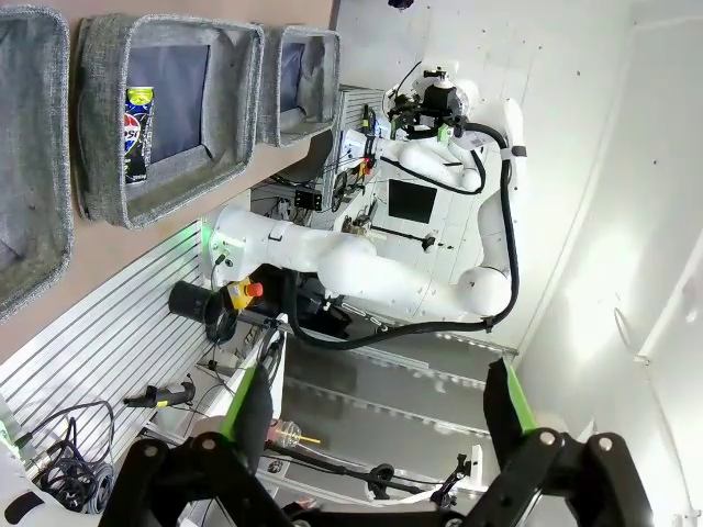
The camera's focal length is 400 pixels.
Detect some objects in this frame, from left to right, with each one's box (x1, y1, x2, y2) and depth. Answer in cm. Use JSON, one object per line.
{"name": "gray fabric basket", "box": [77, 14, 264, 228], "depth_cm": 51.1}
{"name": "pepsi can", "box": [124, 87, 154, 184], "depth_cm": 35.1}
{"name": "black handheld tool", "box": [124, 381, 196, 407], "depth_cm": 92.4}
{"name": "black cylindrical cup", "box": [168, 281, 223, 325], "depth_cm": 84.3}
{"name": "gray fabric basket", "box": [257, 26, 341, 147], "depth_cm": 83.3}

